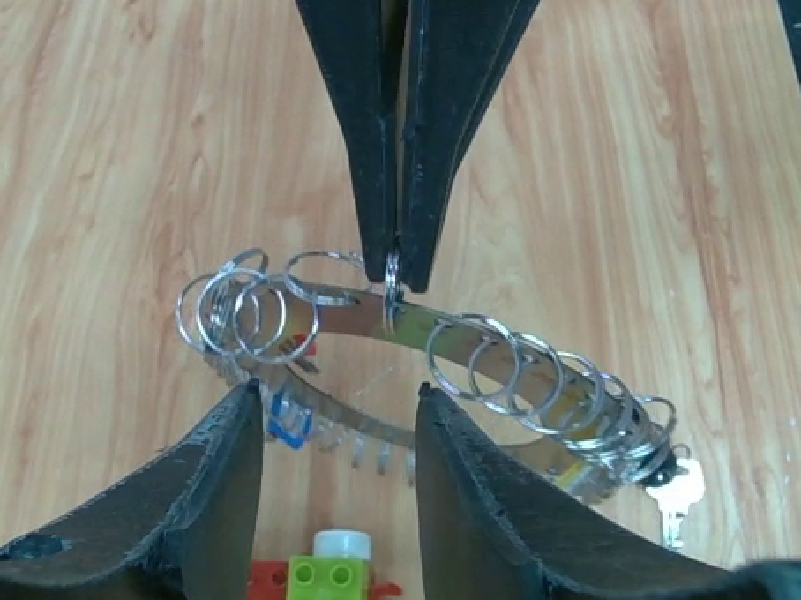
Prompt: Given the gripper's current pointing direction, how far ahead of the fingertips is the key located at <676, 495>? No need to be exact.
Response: Roughly 8 centimeters.

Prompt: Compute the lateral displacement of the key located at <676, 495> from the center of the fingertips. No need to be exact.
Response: 16 centimeters right.

